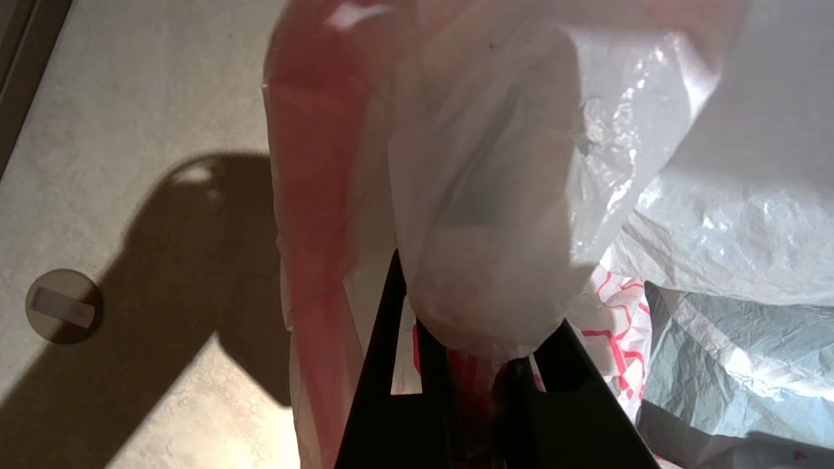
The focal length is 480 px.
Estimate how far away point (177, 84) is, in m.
0.377
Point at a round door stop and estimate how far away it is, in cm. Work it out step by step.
Position in the image: (64, 296)
Endpoints: (26, 306), (102, 306)
Span in the image = 102 − 26 = 76 px
Real span ≈ 6.2 cm
Distance from the camera = focal length × real span ÷ span in the image = 480 × 6.2 ÷ 76 = 39.2 cm
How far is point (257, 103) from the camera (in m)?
0.376
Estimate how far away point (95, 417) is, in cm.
39.2
